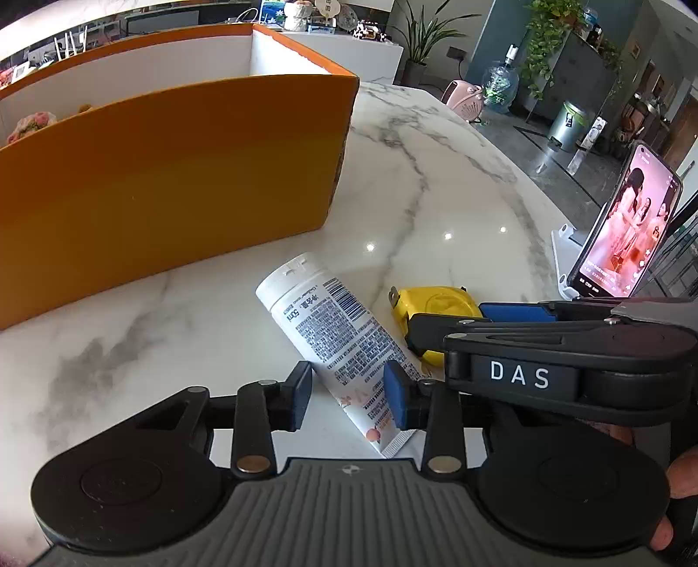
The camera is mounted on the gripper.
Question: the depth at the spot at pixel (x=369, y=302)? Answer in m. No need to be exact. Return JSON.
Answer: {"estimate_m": 0.22}

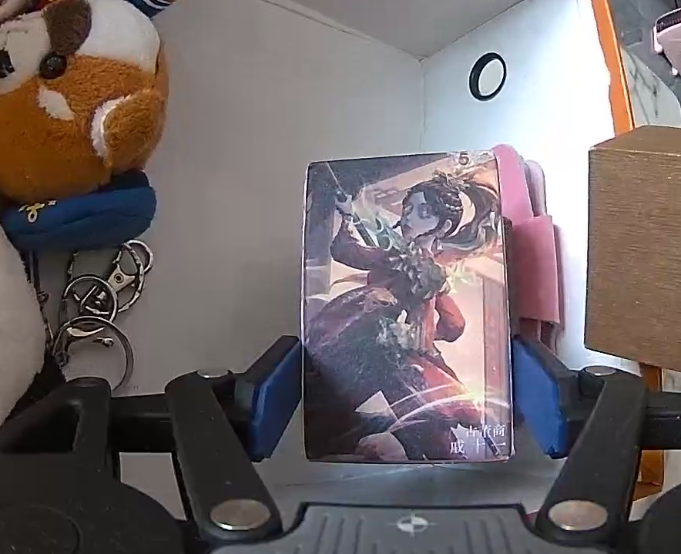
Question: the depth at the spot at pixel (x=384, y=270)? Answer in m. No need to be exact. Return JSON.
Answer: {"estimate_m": 0.14}

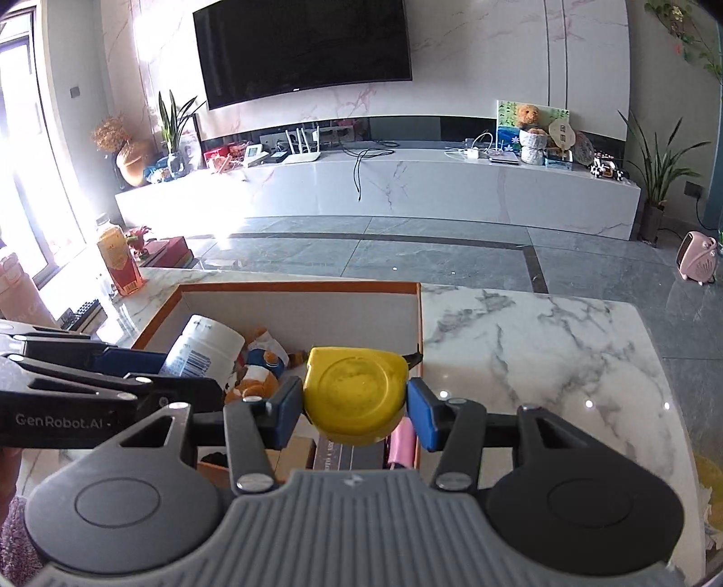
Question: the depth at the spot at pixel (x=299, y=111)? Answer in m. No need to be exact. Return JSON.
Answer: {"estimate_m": 1.63}

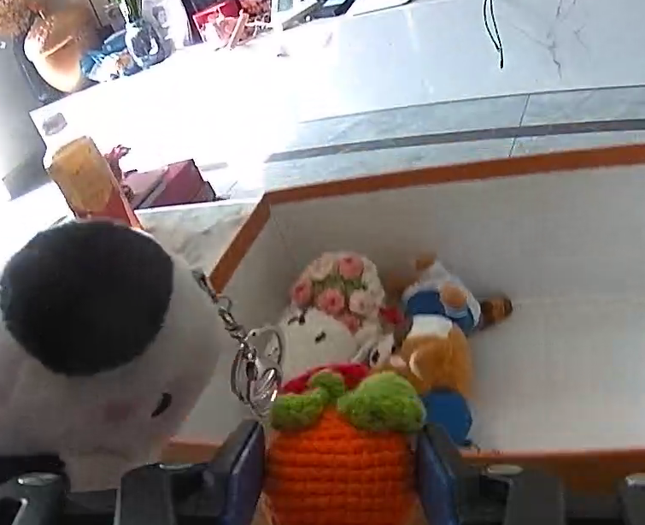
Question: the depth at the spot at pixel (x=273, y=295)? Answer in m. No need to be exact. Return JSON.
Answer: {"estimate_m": 0.44}

